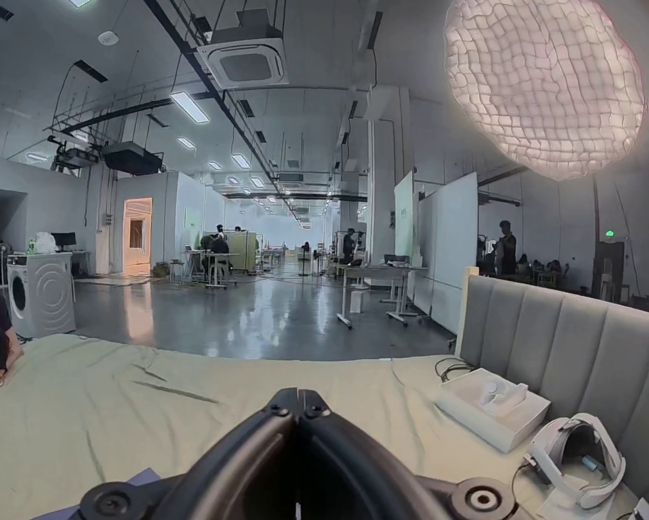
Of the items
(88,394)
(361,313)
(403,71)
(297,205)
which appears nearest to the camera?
(88,394)

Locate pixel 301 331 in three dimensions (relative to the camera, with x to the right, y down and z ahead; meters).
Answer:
(-0.261, 0.821, 3.034)

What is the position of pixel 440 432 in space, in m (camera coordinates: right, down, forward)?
(0.303, 0.420, 0.545)

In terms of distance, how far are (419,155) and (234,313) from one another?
5.835m

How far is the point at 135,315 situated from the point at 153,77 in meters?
4.750

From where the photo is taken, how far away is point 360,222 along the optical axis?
747.9 cm

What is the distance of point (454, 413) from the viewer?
0.601 metres

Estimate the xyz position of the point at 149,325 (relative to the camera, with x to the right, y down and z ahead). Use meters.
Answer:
(-2.100, 0.775, 2.713)

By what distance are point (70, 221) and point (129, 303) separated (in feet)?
14.735

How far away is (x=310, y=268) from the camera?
22.922 feet

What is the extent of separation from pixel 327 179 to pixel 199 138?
399.4 centimetres

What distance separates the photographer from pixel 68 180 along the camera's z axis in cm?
488.6

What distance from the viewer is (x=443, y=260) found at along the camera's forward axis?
10.789ft

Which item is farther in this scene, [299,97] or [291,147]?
[291,147]

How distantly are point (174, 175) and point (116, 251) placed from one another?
9.333 feet

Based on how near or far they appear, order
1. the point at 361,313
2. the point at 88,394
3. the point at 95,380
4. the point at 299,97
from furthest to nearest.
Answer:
the point at 299,97 → the point at 361,313 → the point at 95,380 → the point at 88,394

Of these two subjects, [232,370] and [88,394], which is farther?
[232,370]

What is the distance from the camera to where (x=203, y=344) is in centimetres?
234.9

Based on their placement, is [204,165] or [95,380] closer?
[95,380]

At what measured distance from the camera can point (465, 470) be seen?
39.9 cm

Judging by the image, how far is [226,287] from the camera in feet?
18.195

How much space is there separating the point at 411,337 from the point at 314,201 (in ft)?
17.353

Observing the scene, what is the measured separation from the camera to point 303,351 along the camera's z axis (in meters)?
2.386
